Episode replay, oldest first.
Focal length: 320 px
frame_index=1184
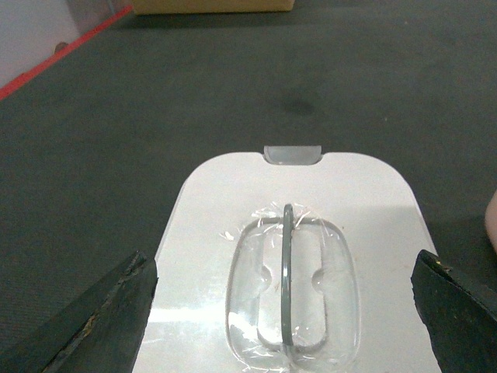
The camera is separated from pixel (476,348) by 7.4 centimetres.
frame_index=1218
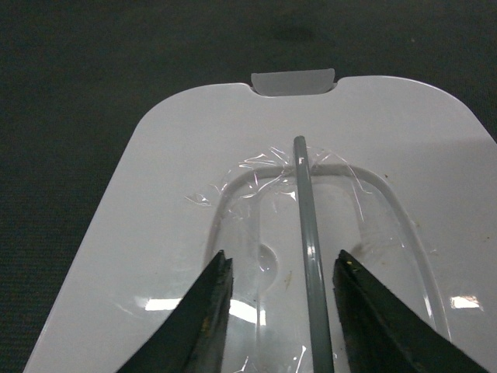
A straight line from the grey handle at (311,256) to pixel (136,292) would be 7.7 centimetres long.
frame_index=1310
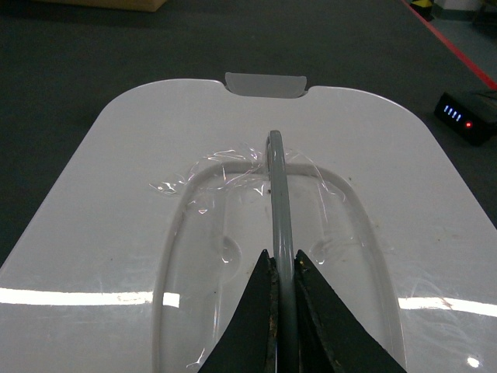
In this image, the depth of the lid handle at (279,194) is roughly 10.4 centimetres.
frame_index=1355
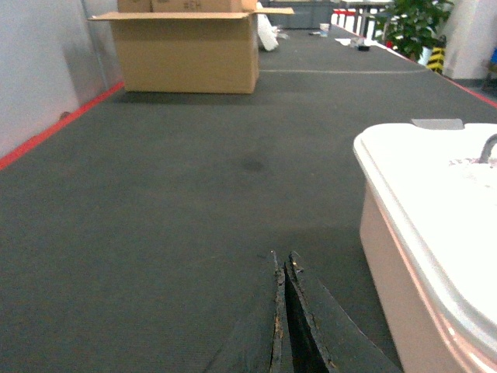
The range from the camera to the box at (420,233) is 23.5 centimetres.
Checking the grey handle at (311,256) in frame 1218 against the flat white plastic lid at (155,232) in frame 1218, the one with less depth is the grey handle.
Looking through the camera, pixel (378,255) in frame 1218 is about 13.5 centimetres away.
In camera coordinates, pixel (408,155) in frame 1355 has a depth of 33.8 centimetres.
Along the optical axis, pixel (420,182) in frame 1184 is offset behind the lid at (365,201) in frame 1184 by 6.6 centimetres.
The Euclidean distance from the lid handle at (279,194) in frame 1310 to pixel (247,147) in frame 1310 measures 8.4 centimetres.
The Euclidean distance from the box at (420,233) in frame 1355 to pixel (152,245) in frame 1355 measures 36.0 centimetres.
